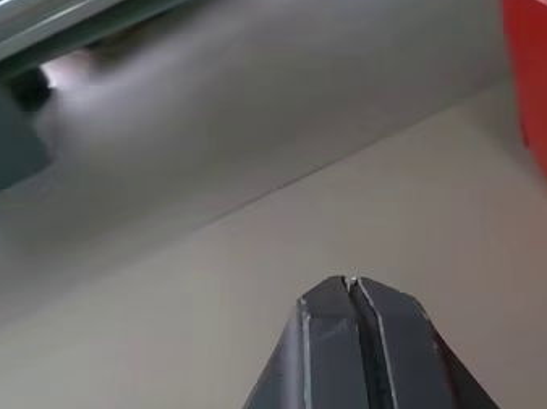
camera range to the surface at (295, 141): 21 cm.
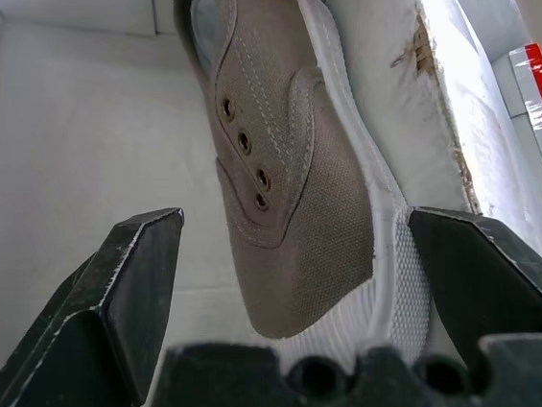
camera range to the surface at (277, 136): 11 cm.
